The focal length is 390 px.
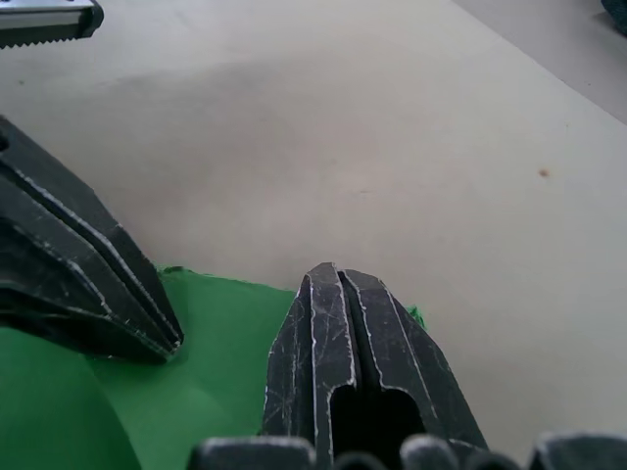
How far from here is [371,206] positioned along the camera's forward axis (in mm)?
137

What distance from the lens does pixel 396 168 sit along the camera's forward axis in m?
0.149

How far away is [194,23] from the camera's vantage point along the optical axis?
183mm

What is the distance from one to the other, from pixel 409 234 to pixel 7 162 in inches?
4.37

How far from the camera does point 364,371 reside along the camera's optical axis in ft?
0.199

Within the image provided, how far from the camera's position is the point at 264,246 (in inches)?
4.75

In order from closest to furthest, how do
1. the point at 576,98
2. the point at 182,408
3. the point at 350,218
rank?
the point at 182,408 < the point at 350,218 < the point at 576,98

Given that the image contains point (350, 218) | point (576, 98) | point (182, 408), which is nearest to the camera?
point (182, 408)

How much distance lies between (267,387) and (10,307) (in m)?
0.053

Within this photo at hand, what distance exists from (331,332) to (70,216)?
5.8 cm

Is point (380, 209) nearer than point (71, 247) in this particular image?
No

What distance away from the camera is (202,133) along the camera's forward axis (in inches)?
5.72

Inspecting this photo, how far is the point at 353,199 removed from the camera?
0.449 feet

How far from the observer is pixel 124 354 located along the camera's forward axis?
0.086m

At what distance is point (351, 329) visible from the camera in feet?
0.224

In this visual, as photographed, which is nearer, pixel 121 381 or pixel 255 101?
pixel 121 381

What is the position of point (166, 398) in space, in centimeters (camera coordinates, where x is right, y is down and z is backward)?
(-3.5, 3.9, -9.0)

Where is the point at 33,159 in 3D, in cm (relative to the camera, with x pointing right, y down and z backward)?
(-5.9, -1.5, -7.9)

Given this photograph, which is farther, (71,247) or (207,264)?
(207,264)

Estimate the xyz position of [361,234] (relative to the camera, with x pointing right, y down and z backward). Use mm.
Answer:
(16, 1, -129)

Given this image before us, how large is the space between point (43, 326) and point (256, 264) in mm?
55
